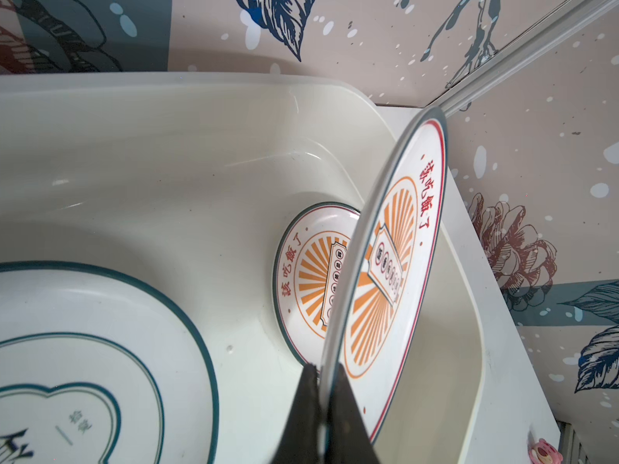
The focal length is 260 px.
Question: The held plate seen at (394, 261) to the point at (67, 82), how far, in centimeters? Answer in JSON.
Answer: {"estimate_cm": 18.2}

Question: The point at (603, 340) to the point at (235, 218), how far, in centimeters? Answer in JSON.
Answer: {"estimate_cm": 70.4}

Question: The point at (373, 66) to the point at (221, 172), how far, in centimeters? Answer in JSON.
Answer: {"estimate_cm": 27.8}

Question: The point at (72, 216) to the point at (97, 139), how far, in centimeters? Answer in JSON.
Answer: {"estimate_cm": 5.8}

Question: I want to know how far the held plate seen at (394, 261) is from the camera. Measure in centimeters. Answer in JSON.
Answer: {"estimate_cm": 14.7}

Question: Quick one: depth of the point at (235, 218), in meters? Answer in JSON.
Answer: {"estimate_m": 0.249}

